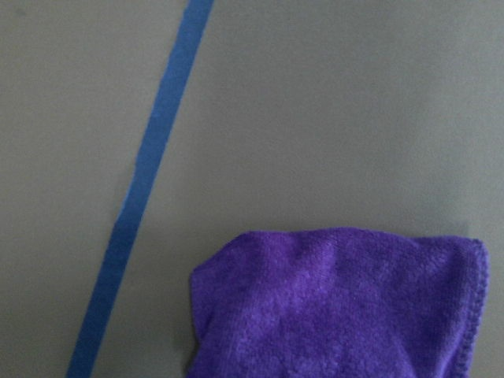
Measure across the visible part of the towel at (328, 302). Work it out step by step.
Physical size ≈ 12.4 cm
Endpoints: (192, 302), (483, 302)
Size in pixels = 483 − 192 = 291 px
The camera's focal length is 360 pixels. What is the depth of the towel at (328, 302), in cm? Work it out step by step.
Distance = focal length × physical size / size in pixels = 360 × 12.4 / 291 = 15.3 cm
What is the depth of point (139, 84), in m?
0.152
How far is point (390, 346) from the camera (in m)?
0.153
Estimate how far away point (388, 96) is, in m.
0.167
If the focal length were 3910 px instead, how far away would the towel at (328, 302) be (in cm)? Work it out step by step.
Distance = focal length × physical size / size in pixels = 3910 × 12.4 / 291 = 166.6 cm
